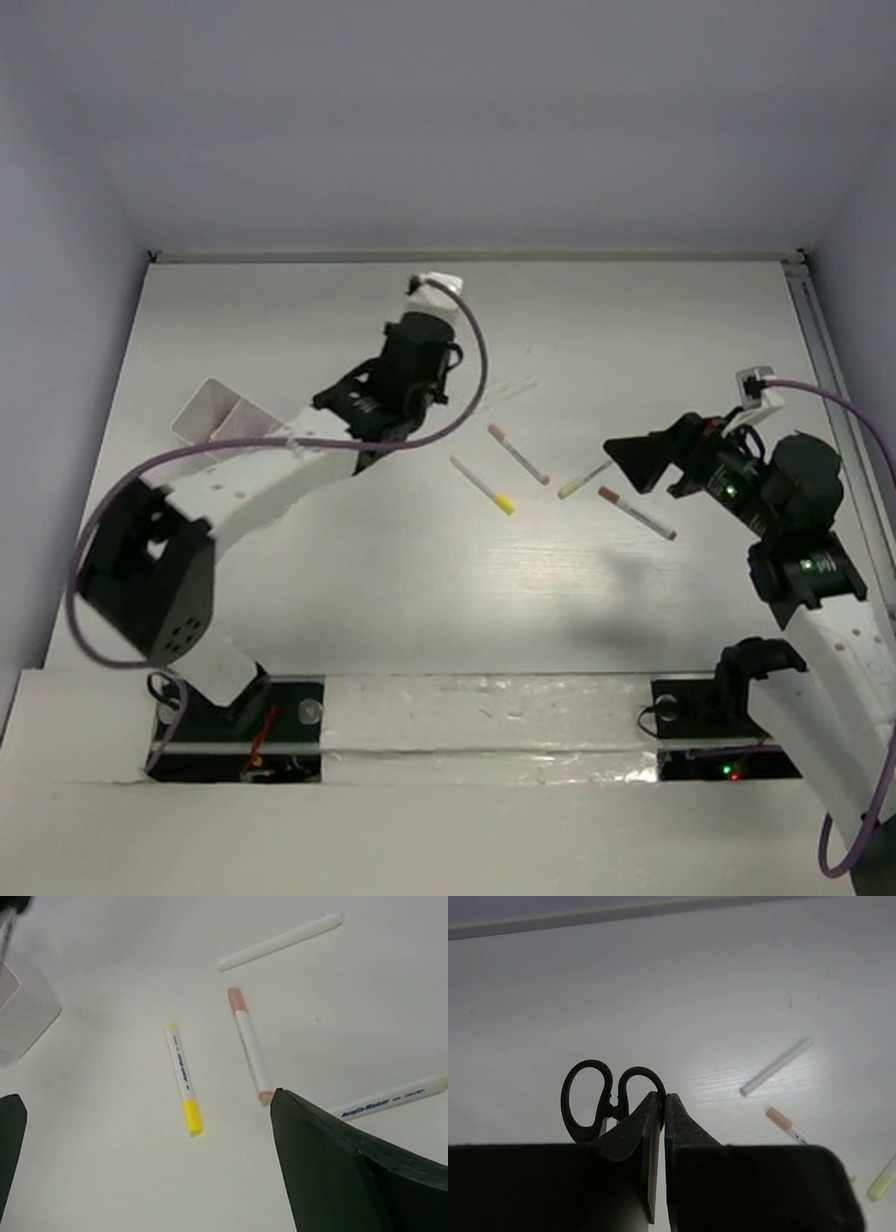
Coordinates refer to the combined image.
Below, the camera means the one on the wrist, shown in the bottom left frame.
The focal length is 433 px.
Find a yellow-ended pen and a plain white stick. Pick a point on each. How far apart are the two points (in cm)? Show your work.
Yellow-ended pen: pixel (184, 1078), depth: about 40.3 cm
Plain white stick: pixel (280, 943), depth: about 40.3 cm
Difference in the image plane: about 15.5 cm
Depth difference = 40.3 - 40.3 = 0.0 cm
Total distance = sqrt(difference in the image plane^2 + depth difference^2) = sqrt(15.5^2 + 0.0^2) = 15.5 cm
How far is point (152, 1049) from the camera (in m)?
0.45
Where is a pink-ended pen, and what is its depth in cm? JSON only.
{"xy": [250, 1046], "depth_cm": 37.1}
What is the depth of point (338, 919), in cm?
37.8
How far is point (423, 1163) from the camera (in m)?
0.08
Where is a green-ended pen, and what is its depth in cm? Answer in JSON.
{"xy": [394, 1097], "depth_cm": 29.1}
